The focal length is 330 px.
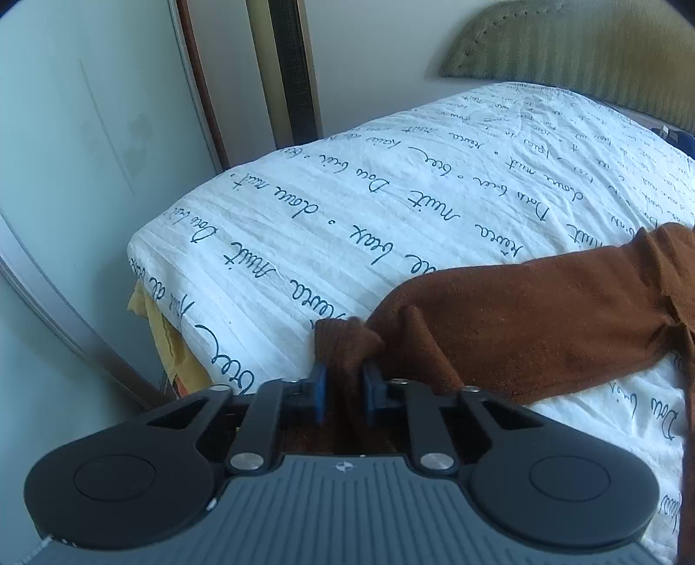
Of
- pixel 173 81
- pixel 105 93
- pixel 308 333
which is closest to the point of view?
pixel 308 333

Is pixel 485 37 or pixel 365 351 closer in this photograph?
pixel 365 351

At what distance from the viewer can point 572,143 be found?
0.34 m

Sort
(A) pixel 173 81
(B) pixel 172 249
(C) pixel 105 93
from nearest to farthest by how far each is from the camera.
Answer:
(B) pixel 172 249
(C) pixel 105 93
(A) pixel 173 81

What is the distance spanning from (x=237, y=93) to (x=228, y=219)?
0.82 m

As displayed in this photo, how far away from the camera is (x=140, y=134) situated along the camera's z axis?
522 mm

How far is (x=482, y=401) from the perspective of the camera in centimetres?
8.4

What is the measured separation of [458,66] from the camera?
75.9cm

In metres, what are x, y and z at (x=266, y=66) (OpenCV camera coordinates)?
(-0.177, -0.526, 0.610)

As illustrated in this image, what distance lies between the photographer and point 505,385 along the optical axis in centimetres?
15.4

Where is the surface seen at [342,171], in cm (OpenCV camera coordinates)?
(0.0, -11.5, 29.6)

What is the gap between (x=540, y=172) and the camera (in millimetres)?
296

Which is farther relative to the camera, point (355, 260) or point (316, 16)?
point (316, 16)

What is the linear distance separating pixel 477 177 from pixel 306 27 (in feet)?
1.98

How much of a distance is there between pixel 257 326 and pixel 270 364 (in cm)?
2.8

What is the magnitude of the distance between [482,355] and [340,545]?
15.2 centimetres

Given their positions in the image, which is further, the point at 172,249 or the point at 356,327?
the point at 172,249

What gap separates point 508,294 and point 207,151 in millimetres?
986

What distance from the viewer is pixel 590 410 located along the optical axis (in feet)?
0.46

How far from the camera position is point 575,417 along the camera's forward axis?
0.14m

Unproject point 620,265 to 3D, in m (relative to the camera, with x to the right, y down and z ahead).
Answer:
(0.241, -0.023, 0.203)

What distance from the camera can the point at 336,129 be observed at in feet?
3.15

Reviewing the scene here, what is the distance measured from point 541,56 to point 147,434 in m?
1.23
